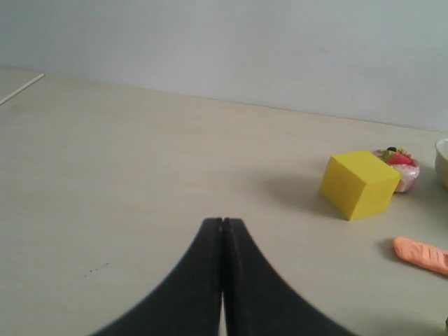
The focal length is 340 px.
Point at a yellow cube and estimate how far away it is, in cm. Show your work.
Location: (360, 183)
Edges: (328, 164), (387, 205)
Size in pixels = √((387 − 328)² + (205 − 164)²) = 72 px
Physical size ≈ 8.9 cm
Distance from the camera = focal length × physical size / size in pixels = 340 × 8.9 / 72 = 42.0 cm
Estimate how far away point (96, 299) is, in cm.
28.9
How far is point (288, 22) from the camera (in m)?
0.592
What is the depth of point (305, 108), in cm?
68.1
